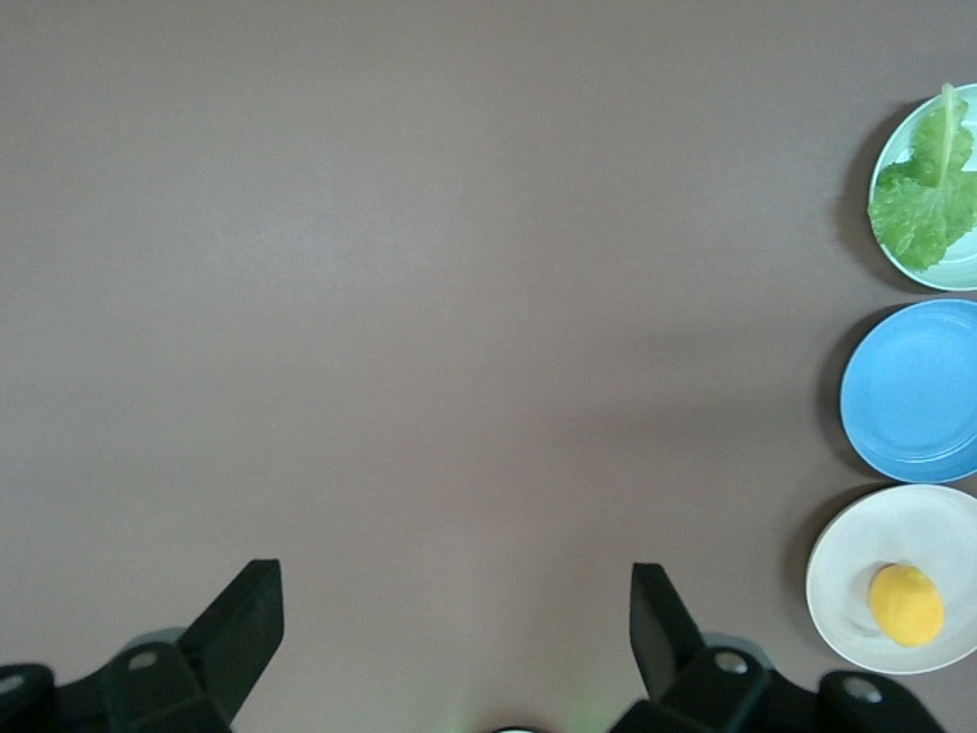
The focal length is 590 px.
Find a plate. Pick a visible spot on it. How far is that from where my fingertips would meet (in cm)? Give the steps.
Where the fingertips would meet: at (456, 596), depth ≈ 16.4 cm
Plate: at (910, 373), depth ≈ 63.2 cm
Forward = object depth - fingertip depth = 63.2 - 16.4 = 46.8 cm
Right of the fingertips ≈ 46.0 cm
Down from the fingertips ≈ -6.2 cm
Distance = sqrt(forward^2 + right^2 + down^2) = sqrt(46.8^2 + 46.0^2 + (-6.2)^2) = 65.9 cm
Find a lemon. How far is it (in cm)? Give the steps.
Location: (904, 596)
Edge pixels: (877, 619), (936, 590)
Size in pixels = sqrt((936 - 877)^2 + (619 - 590)^2) = 66 px
Physical size ≈ 6.7 cm
Distance = focal length * physical size / size in pixels = 590 * 6.7 / 66 = 59.9 cm
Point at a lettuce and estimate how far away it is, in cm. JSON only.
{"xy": [924, 197], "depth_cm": 58.6}
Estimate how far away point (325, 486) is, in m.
0.679
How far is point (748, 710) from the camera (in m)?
0.093
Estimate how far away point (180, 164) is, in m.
0.622
